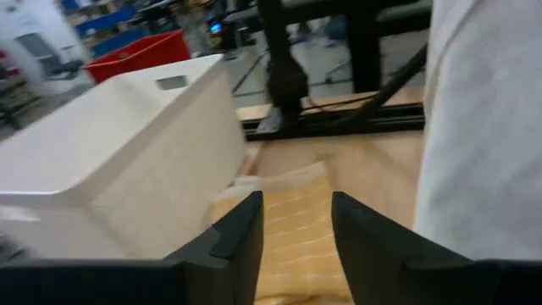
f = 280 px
Does a forward move of 100 millimeters leave the gripper's fingertips short of the small white label at (12, 213)? Answer yes or no.
=> yes
Given that the mustard-yellow grid-patterned cloth at (301, 274) won't move, must the small white label at (12, 213) go left or right to reach it?
=> right
vertically in the picture, does the small white label at (12, 213) go down or up to reach the mustard-yellow grid-patterned cloth at (301, 274)?
=> down
